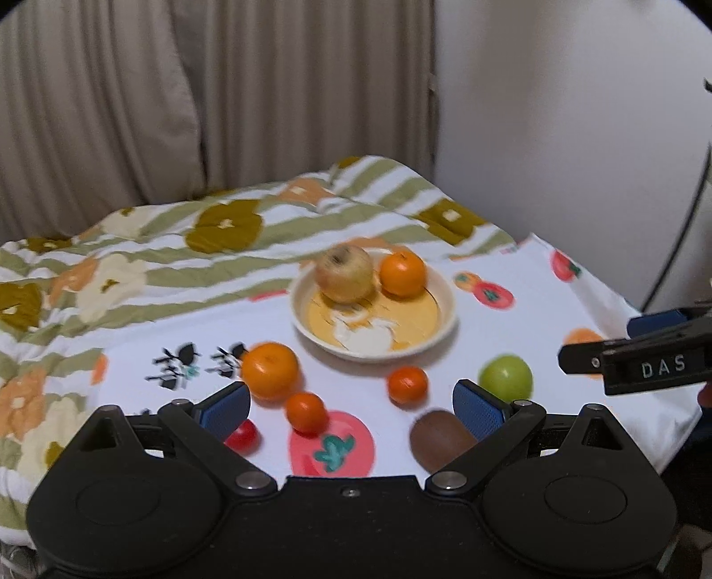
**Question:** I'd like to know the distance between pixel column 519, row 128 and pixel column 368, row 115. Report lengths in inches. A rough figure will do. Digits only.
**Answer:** 27

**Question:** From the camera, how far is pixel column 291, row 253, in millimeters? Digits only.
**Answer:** 858

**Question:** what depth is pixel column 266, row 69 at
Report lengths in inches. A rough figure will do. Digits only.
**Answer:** 40

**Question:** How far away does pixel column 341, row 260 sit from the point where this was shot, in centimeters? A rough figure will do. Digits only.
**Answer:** 39

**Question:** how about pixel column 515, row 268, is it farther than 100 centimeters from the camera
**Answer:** No

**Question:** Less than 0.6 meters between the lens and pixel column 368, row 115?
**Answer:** No

